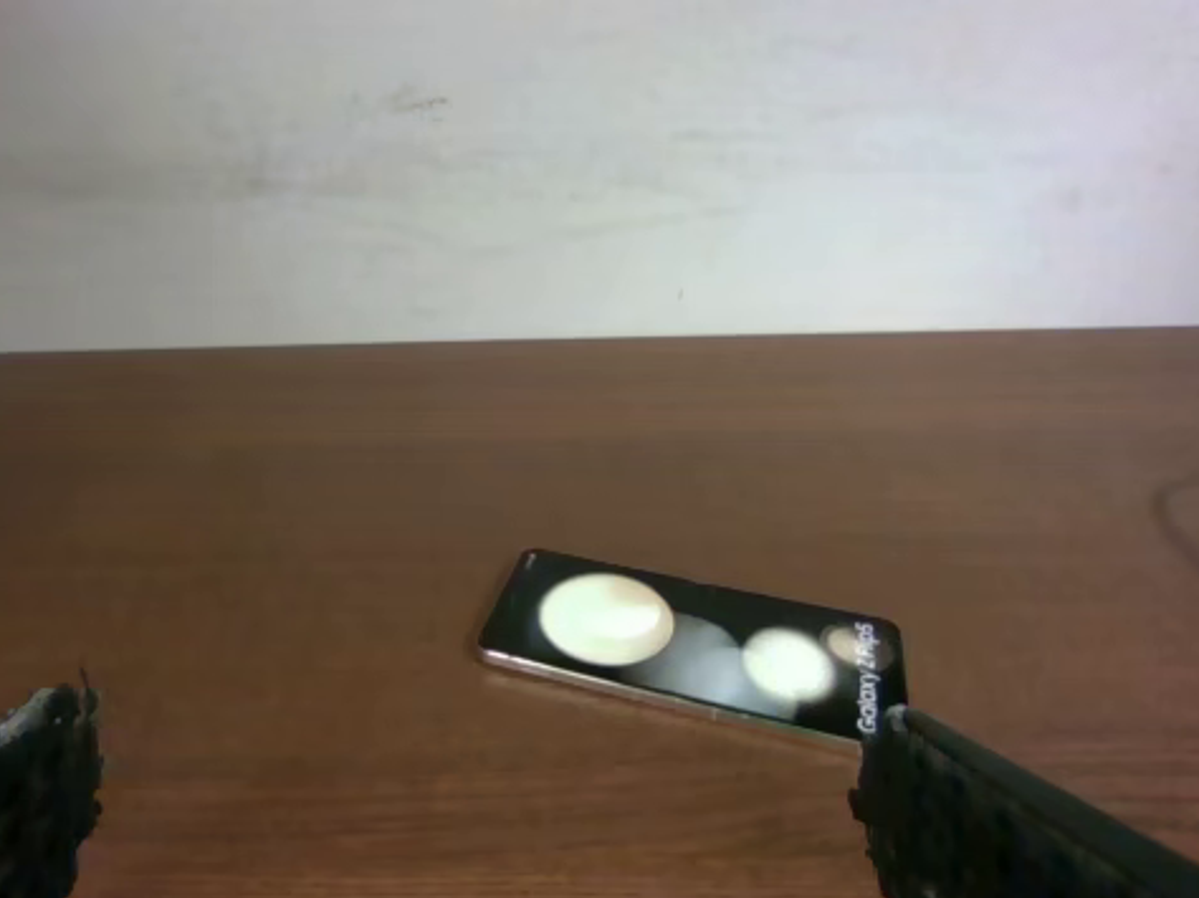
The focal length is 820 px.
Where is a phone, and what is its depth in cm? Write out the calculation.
Position in the image: (664, 641)
Edges: (495, 607), (905, 688)
Span in the image = √((905 − 495)² + (688 − 607)²) = 418 px
True span ≈ 16.6 cm
Depth = focal length × true span / span in the image = 820 × 16.6 / 418 = 32.6 cm
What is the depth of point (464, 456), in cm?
48.5
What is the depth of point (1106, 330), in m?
0.61
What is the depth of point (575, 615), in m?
0.35
